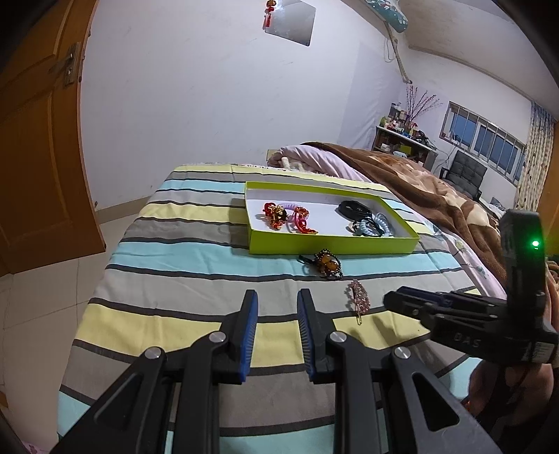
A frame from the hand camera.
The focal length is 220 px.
**Say the depth of pixel <258, 348>.**
about 0.16 metres

**Is the distance from the camera to pixel <351, 298> greater than the distance to pixel <187, 147>?**
no

**For this image, determine the depth of pixel <347, 149>.**
about 0.81 metres

**Out of pixel <298, 278> and pixel <399, 88>, which one is the farther away?**
pixel <399, 88>

